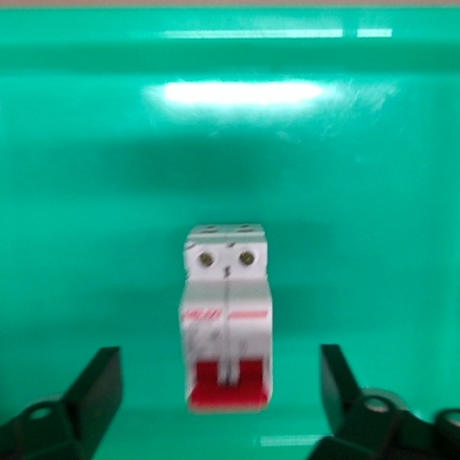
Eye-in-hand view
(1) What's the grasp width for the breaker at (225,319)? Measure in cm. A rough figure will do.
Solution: 4 cm.
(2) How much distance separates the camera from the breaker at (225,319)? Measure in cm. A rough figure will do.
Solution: 16 cm.
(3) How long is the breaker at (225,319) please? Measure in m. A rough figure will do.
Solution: 0.09 m.
